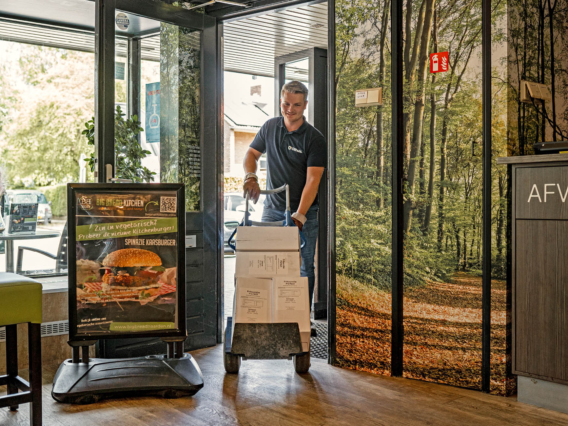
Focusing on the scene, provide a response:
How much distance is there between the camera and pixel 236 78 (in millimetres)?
16002

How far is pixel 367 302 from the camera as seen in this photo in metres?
3.35

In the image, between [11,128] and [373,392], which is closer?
[373,392]

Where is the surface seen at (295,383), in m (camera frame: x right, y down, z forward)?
(0.07, 0.98, 3.11)

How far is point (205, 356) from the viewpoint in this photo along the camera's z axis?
366 centimetres

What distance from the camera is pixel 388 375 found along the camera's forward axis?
3.26 meters

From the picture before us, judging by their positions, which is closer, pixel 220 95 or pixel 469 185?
pixel 469 185

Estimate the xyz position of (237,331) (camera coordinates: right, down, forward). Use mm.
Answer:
(-267, 672, 3076)

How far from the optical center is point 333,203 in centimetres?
350

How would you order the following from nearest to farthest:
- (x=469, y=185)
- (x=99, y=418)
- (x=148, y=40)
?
(x=99, y=418)
(x=469, y=185)
(x=148, y=40)

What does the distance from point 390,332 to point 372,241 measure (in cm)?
56

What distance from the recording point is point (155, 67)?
146 inches

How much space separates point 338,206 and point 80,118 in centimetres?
441

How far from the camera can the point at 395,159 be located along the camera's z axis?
3235mm

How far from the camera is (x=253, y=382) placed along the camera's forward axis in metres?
3.10

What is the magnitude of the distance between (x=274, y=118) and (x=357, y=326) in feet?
5.91

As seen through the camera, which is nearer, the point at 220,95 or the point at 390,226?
the point at 390,226

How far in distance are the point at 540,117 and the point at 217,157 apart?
86.2 inches

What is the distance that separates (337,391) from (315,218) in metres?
1.49

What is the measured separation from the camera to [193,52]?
12.8ft

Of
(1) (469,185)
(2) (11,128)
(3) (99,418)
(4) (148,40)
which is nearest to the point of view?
(3) (99,418)

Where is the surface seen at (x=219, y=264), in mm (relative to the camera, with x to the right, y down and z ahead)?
(-483, 386, 4019)

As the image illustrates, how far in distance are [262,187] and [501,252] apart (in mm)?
13447
